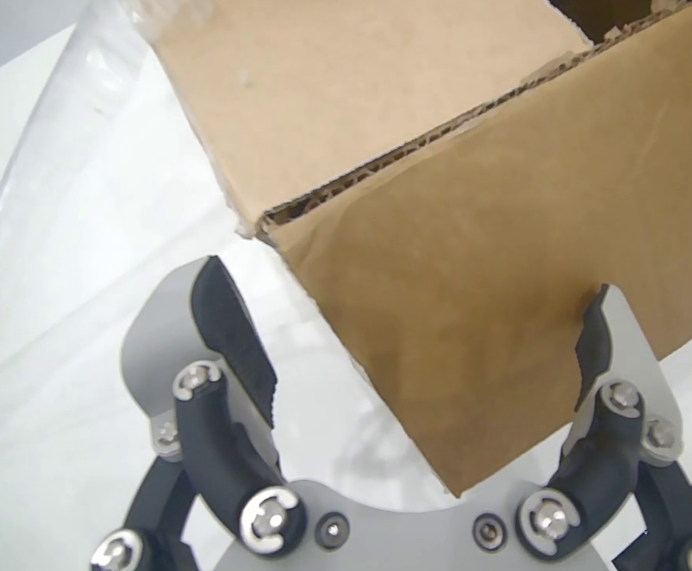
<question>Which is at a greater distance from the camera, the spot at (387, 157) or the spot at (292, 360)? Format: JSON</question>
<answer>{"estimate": "spot at (292, 360)"}</answer>
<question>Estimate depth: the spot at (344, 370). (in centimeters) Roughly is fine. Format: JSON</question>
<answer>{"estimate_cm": 24}</answer>
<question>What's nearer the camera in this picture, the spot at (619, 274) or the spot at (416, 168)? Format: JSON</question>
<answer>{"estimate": "spot at (416, 168)"}</answer>
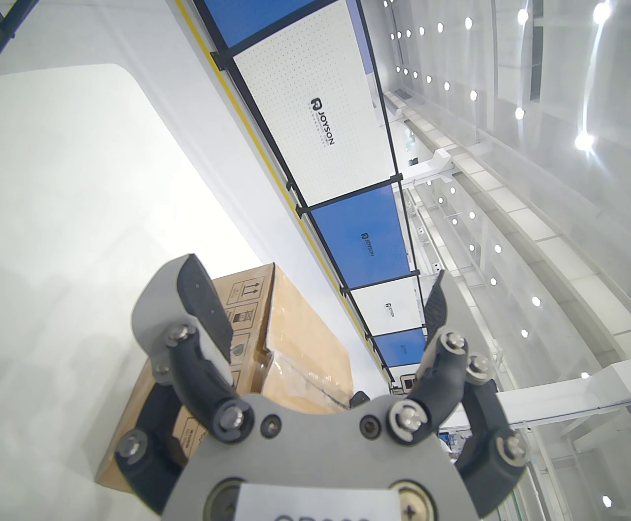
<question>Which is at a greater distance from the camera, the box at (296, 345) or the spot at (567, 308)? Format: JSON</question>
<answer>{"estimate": "spot at (567, 308)"}</answer>
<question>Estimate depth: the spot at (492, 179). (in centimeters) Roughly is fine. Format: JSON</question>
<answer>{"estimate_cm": 598}</answer>
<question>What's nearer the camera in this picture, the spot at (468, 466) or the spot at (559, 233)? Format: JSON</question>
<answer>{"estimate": "spot at (468, 466)"}</answer>
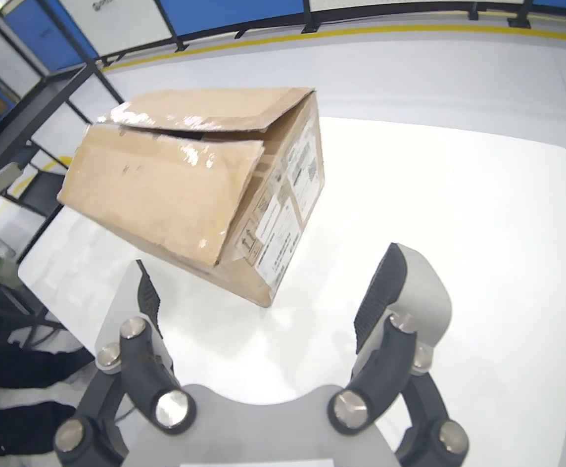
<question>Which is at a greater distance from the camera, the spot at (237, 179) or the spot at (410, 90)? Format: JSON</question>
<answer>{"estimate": "spot at (410, 90)"}</answer>
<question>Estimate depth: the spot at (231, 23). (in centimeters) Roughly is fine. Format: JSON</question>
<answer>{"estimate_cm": 222}</answer>
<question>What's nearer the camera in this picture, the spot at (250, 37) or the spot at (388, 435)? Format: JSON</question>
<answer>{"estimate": "spot at (388, 435)"}</answer>
